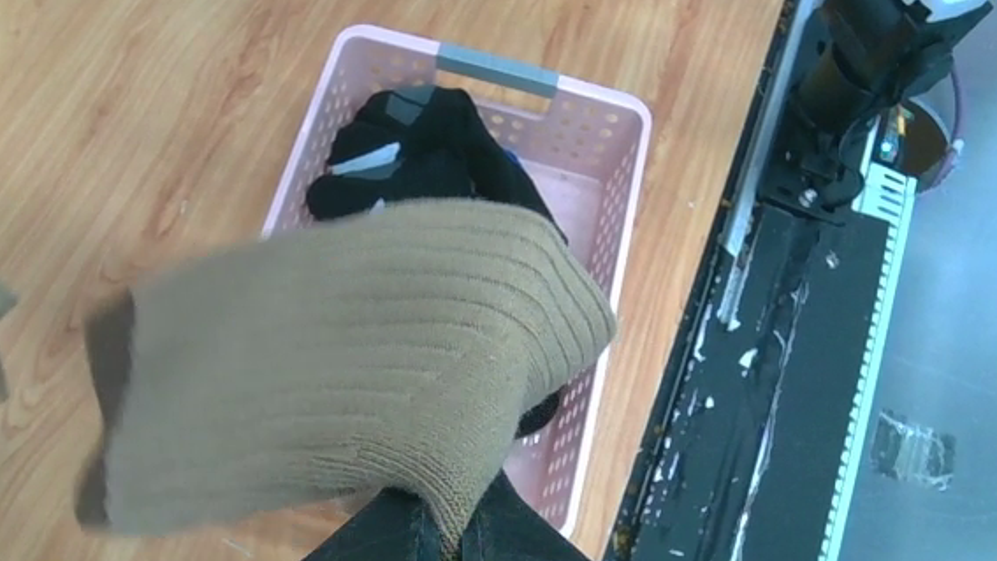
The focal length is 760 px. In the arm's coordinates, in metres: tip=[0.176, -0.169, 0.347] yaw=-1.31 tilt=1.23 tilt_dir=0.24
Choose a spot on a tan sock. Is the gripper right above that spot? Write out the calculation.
Tan sock: pixel (329, 363)
Where the gripper would land: (456, 443)
Gap right in the image ≈ -0.022 m
Gap up in the image ≈ 0.006 m
Image right, in the arm's axes = (cos(yaw), sin(yaw)) = (cos(-1.31), sin(-1.31)) = (0.258, -0.966)
Image up, in the arm's axes = (-sin(yaw), cos(yaw)) = (0.966, 0.258)
Move = gap right × image right + gap up × image up = -0.022 × (0.258, -0.966) + 0.006 × (0.966, 0.258) = (0.000, 0.023) m
Goal = tip + move = (0.176, -0.169) + (0.000, 0.023) = (0.176, -0.146) m
Distance to move = √(0.000² + 0.023²) = 0.023 m
Lined up (within 0.02 m)? 0.023 ≥ 0.02, so no
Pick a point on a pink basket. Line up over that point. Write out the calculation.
Pink basket: pixel (579, 143)
Where the gripper would land: (456, 443)
Gap right in the image ≈ 0.096 m
Gap up in the image ≈ 0.286 m
Image right, in the arm's axes = (cos(yaw), sin(yaw)) = (cos(-1.31), sin(-1.31)) = (0.258, -0.966)
Image up, in the arm's axes = (-sin(yaw), cos(yaw)) = (0.966, 0.258)
Move = gap right × image right + gap up × image up = 0.096 × (0.258, -0.966) + 0.286 × (0.966, 0.258) = (0.301, -0.019) m
Goal = tip + move = (0.176, -0.169) + (0.301, -0.019) = (0.477, -0.188) m
Distance to move = √(0.301² + (-0.019)²) = 0.302 m
Already lined up (within 0.02 m)? 0.302 ≥ 0.02, so no
